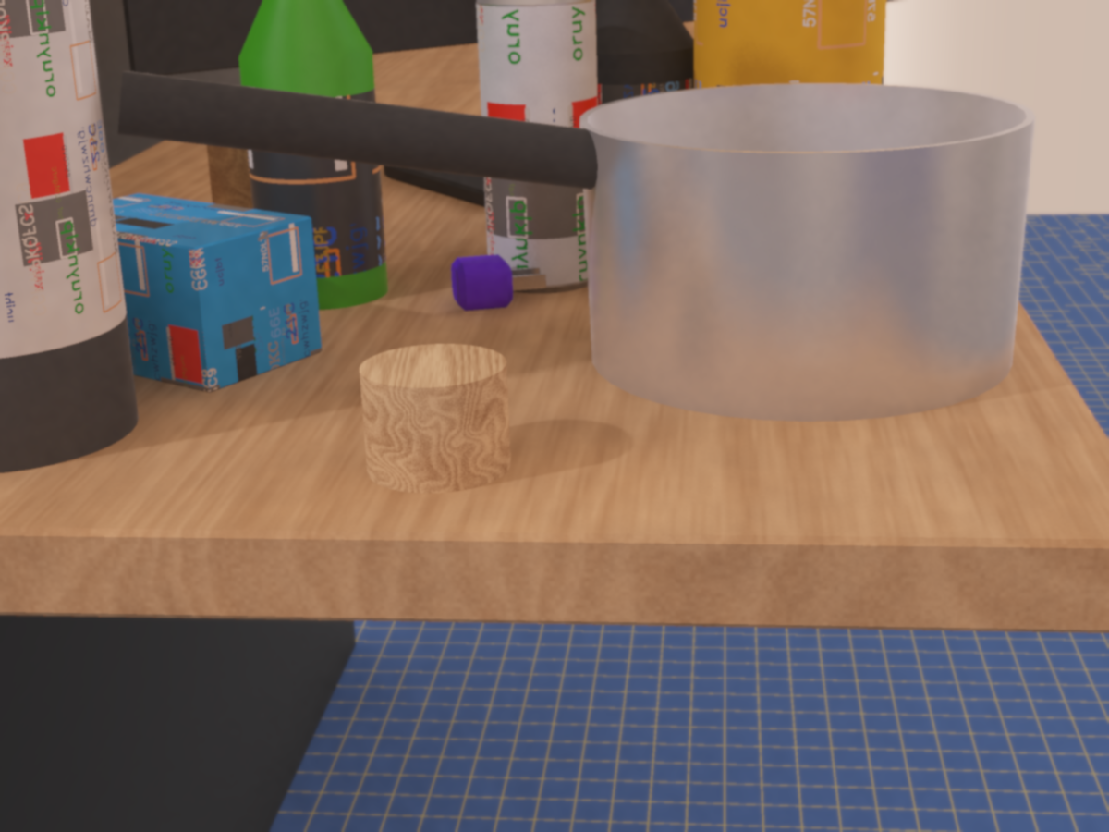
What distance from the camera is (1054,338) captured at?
3830mm

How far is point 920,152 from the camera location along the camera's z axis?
1.778ft

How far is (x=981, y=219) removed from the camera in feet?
1.853

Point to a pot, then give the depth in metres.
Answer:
(726, 231), 0.555 metres

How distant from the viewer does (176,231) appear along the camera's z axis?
0.631 m

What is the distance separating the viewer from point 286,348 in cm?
65.2

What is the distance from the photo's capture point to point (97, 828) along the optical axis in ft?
4.716

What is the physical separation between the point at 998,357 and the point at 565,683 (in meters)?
1.769

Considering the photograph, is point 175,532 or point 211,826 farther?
point 211,826

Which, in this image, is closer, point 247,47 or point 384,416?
point 384,416

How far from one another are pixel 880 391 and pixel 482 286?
0.696 ft

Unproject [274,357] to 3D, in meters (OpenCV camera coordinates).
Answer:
(-0.112, -0.023, 0.647)

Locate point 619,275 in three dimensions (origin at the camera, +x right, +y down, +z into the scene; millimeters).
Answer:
(24, -51, 595)

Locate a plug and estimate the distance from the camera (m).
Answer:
(490, 282), 0.715 m

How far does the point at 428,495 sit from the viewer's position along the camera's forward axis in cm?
51.6

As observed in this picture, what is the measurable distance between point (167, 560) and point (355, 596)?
59 mm

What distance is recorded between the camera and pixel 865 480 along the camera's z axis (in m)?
0.517

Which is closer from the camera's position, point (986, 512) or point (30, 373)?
point (986, 512)

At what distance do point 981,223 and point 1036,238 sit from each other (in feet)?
14.585
